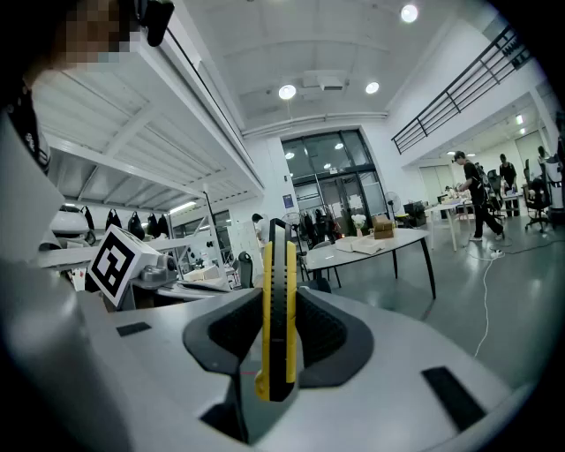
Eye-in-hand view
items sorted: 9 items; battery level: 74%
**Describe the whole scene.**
This is a wide-angle view of a bright, high-ceilinged workshop or office with white walls, a grey floor and an upper level with a railing. A gripper in the foreground has a utility knife between its fingers, above a pale surface. Tables, chairs and a few people are visible in the background, and a black-and-white square marker is on the left.

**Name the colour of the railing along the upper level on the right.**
Black

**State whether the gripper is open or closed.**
Closed around an object

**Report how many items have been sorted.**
9 items

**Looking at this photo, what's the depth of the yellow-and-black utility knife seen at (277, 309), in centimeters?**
roughly 10 cm

